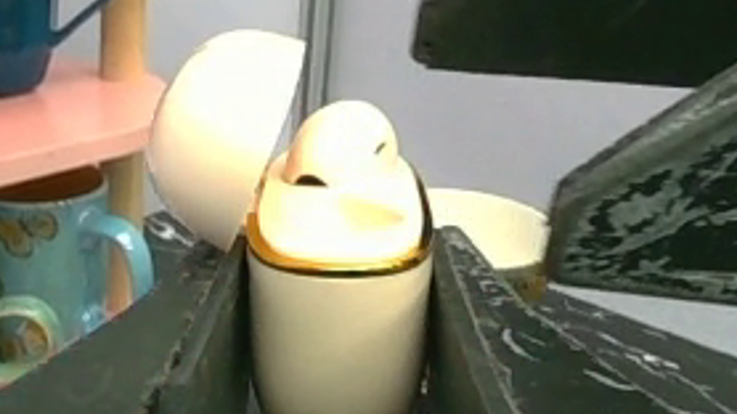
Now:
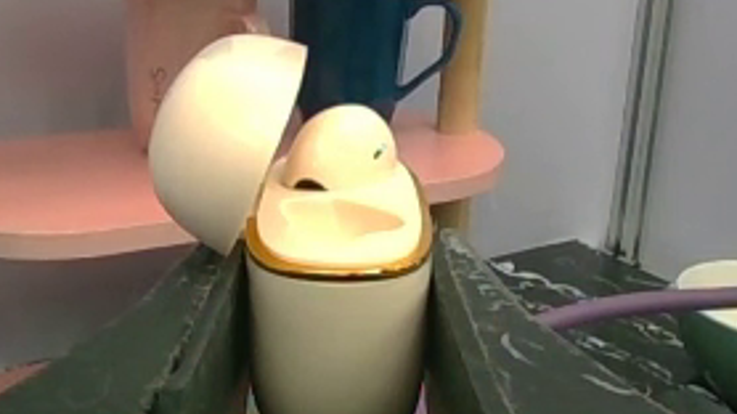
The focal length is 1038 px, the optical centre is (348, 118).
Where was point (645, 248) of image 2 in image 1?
hidden
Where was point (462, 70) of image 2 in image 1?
[125, 9]
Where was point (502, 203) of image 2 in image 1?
hidden
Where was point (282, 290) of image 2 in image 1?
moved
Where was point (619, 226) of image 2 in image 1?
hidden
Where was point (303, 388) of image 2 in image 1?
moved
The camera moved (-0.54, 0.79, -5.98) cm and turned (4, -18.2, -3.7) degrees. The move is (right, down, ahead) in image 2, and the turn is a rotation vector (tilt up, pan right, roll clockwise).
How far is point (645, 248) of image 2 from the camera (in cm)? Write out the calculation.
Same point in image 1: hidden, so can't triangulate
Estimated depth ≈ 111.8 cm
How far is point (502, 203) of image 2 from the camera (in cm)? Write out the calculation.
Same point in image 1: hidden, so can't triangulate
Estimated depth ≈ 103.7 cm
